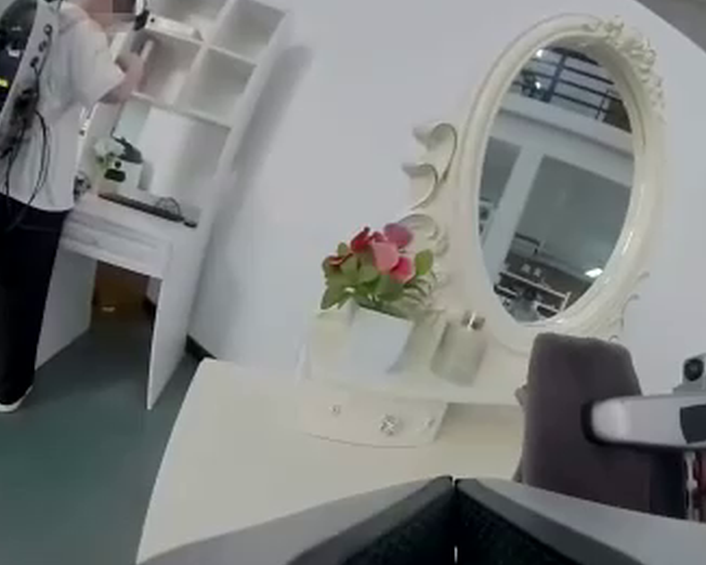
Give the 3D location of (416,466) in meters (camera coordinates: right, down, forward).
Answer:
(0.067, 0.217, 0.344)

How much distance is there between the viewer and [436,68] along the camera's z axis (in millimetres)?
1343

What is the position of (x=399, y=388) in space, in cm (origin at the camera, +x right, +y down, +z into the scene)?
(4.8, 11.7, 34.5)

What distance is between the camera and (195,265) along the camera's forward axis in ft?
5.502

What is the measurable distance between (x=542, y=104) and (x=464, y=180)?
10.646 ft

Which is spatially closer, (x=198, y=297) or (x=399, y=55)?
(x=399, y=55)

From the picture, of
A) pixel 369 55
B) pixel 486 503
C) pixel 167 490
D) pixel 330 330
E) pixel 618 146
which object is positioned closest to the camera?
pixel 486 503

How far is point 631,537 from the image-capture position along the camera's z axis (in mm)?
42

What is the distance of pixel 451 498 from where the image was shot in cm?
8.6

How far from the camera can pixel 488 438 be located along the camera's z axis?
1.474 feet

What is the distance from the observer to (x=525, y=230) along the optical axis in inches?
113.28

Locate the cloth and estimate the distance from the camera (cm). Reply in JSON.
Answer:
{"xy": [577, 425], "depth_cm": 13.0}

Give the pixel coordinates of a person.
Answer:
[42, 165]

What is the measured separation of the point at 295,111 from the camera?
1.621m

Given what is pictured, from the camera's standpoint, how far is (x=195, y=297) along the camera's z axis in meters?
1.843

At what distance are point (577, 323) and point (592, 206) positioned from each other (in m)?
2.810

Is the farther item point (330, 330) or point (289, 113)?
point (289, 113)

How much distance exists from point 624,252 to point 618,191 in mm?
2739

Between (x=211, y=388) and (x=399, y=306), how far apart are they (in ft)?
0.826
